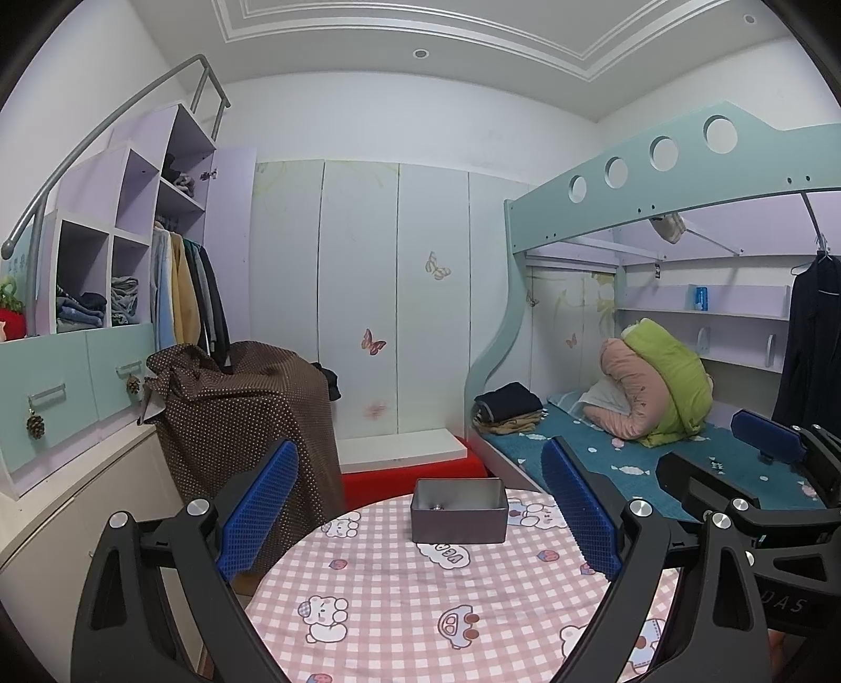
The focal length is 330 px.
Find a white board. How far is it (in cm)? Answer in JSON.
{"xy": [433, 217], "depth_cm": 165.4}
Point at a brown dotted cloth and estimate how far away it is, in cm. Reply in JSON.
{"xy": [220, 421], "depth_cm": 78.9}
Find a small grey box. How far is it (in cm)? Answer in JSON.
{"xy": [451, 510], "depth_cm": 42.8}
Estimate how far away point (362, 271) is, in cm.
160.0
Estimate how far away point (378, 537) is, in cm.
45.5
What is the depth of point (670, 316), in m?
1.530
